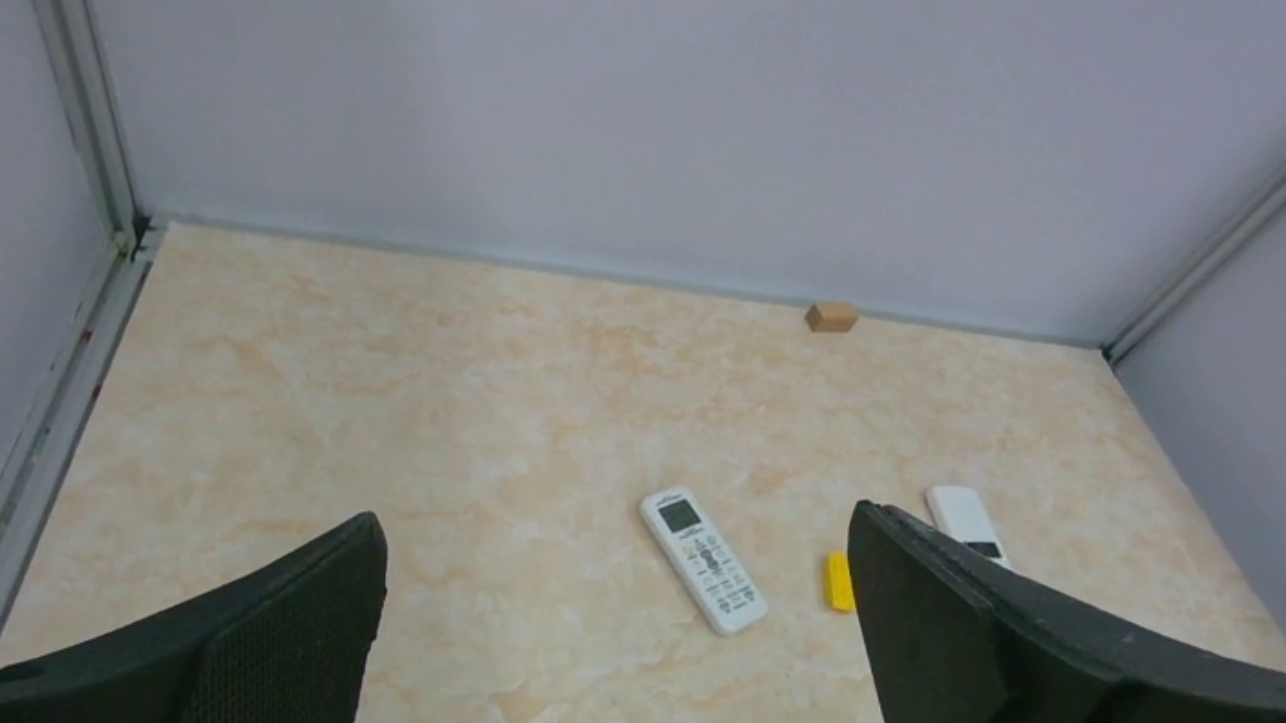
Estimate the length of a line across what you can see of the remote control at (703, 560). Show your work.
True size ≈ 12.9 cm
Edge pixels: (659, 491), (745, 625)
Apparent size = √((745 - 659)² + (625 - 491)²) = 159 px
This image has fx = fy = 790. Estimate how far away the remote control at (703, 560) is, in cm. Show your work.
Distance = focal length · true size / apparent size = 790 · 12.9 / 159 = 64.1 cm
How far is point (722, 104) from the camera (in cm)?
74.2
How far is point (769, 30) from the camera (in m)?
0.692
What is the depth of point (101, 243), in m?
0.723
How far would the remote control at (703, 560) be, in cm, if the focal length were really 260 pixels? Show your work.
Distance = focal length · true size / apparent size = 260 · 12.9 / 159 = 21.1 cm
